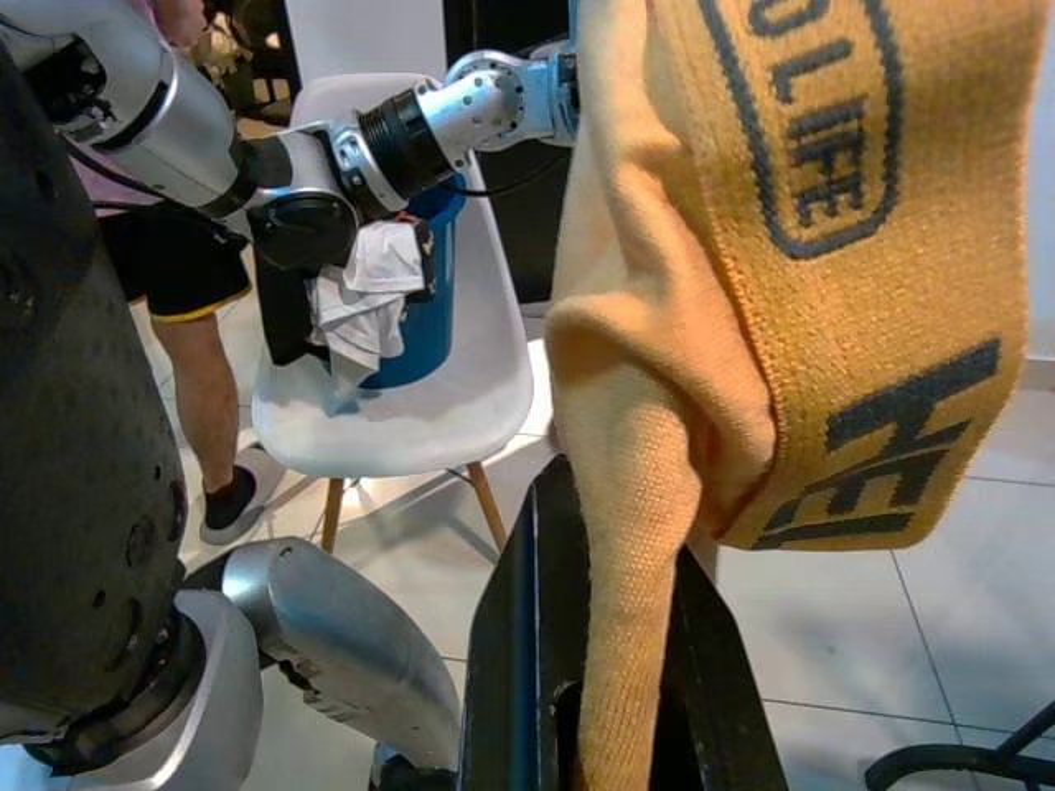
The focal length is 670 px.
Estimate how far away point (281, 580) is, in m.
0.398
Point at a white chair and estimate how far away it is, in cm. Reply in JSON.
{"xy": [409, 429], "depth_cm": 88.1}
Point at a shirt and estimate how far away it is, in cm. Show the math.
Pixel: (825, 246)
Endpoints: (553, 378), (1002, 407)
Size in the image = sqrt((1002 - 553)**2 + (407 - 378)**2) = 450 px
True size ~ 5.1 cm
Distance from the camera = focal length * true size / size in the image = 670 * 5.1 / 450 = 7.6 cm
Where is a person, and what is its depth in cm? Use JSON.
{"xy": [198, 330], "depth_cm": 93.5}
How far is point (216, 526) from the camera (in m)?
1.015
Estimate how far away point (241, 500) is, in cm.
102.3
